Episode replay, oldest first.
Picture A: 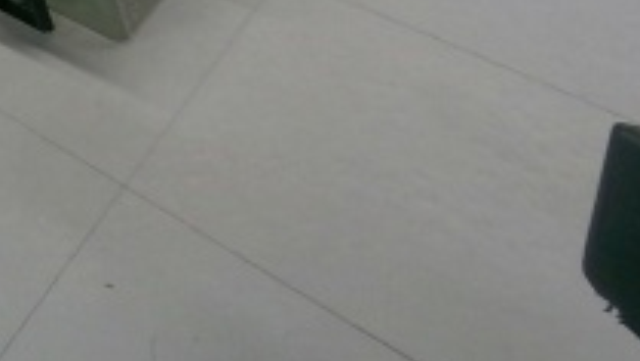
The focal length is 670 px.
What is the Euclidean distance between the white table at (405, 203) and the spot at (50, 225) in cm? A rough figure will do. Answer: 10 centimetres
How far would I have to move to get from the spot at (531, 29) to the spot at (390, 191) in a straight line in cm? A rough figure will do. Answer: 7 centimetres
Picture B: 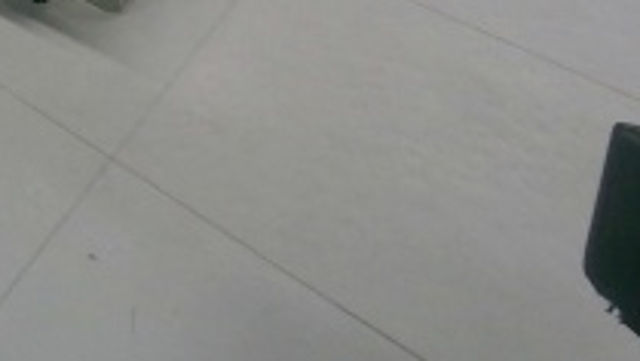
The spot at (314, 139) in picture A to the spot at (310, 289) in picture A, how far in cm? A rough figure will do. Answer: 4 centimetres
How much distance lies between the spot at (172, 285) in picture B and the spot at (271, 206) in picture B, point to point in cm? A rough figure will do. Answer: 3 centimetres
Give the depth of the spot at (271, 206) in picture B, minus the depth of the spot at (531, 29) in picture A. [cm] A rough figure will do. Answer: -4 centimetres
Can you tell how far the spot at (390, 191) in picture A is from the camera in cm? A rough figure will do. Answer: 20 centimetres
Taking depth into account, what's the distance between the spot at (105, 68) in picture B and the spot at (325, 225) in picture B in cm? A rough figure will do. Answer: 8 centimetres
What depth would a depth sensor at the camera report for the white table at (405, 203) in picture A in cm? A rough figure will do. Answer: 20 centimetres
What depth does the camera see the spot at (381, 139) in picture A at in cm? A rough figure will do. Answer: 20 centimetres
